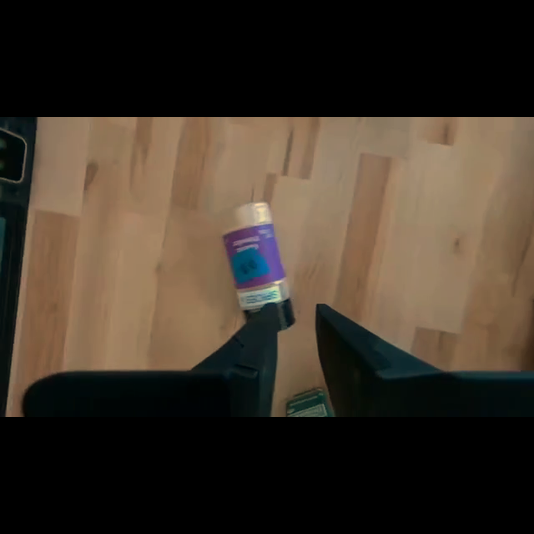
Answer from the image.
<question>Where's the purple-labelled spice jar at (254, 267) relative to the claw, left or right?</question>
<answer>left</answer>
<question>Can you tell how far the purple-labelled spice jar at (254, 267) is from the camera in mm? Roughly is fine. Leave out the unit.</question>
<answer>222</answer>
